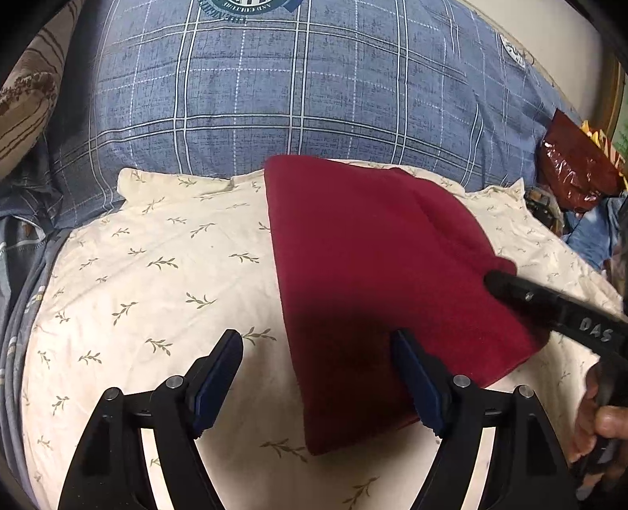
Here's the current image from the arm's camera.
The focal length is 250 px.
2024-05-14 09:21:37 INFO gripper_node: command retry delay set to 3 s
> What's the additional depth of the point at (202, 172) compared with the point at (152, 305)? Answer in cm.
about 13.6 centimetres
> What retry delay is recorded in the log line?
3 s
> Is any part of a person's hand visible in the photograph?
Yes, at the right edge.
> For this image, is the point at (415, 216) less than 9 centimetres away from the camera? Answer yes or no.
no
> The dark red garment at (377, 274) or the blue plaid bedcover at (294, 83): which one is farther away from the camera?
the blue plaid bedcover
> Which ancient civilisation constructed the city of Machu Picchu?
The Inca civilisation constructed Machu Picchu.
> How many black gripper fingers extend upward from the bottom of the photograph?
Two black gripper fingers extend upward from the bottom.
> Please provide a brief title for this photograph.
Folded Red Fabric on Patterned Cloth
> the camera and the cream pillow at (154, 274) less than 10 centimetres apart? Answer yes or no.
no
